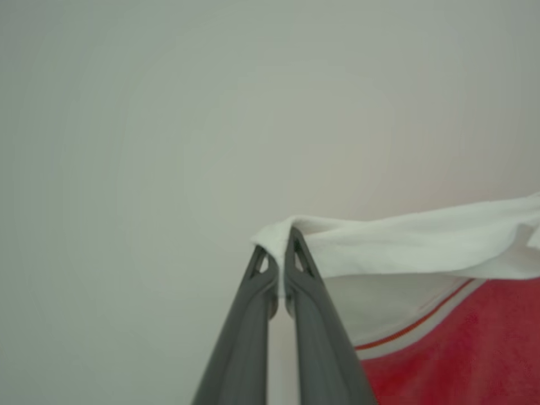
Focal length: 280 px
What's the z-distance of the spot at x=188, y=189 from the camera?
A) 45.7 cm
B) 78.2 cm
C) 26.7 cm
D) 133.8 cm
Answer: C
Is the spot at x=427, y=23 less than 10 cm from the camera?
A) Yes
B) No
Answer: B
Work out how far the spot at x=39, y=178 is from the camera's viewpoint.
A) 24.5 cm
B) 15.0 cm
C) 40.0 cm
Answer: A
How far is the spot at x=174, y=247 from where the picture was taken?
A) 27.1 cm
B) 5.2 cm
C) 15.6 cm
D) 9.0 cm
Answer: A
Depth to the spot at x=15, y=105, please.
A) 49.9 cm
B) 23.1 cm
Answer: B
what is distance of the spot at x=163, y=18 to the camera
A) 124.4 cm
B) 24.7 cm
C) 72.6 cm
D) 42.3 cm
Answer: B
